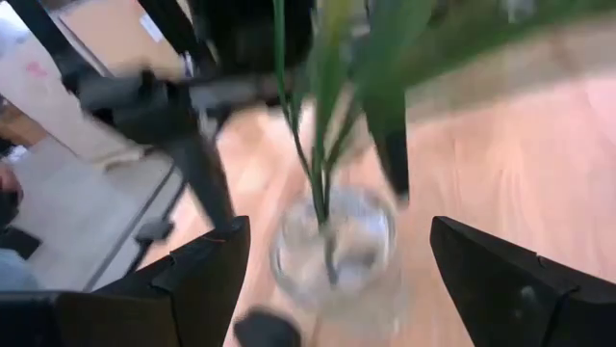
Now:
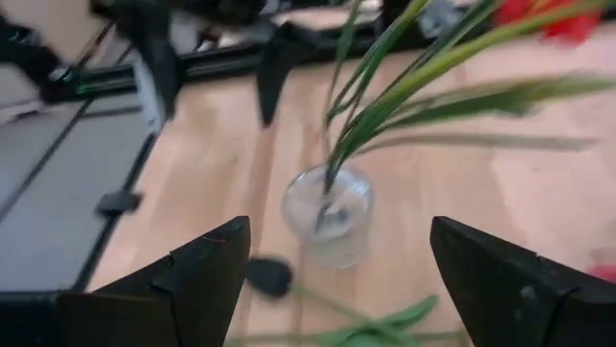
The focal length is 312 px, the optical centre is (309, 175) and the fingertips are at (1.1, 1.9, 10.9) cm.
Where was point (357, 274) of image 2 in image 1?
[389, 345]
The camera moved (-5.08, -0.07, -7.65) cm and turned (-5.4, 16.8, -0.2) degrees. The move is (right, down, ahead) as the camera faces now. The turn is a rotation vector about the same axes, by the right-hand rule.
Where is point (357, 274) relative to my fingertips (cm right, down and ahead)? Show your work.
In image 1: (389, 345)
Lens distortion: small
With the camera's turn undone = (389, 345) rotated by (5.4, -16.8, 0.2) degrees = (294, 304)
Shift in x = 294 - 357 = -63 px
Pixels from centre = 294 - 309 = -15 px
Depth = (focal length × move right - pixels from centre × move ahead) / shift = (312 × (-5.08) - (-15) × (-7.65)) / (-63) = (-1584.96 - 114.75) / (-63) = -1699.71 / (-63) = 27.0 cm
Right of the camera = (x - centre x) × depth / focal length = (357 - 309) × 27.0 / 312 = 4.2 cm
Down from the camera = (y - centre y) × depth / focal length = (274 - 175) × 27.0 / 312 = 8.6 cm
Offset = (right, down, depth) - fingertips = (4.2, 8.6, 27.0) - (1.1, 1.9, 10.9) = (3.1, 6.7, 16.1) cm
If I closed now, would that point be between the fingertips? no
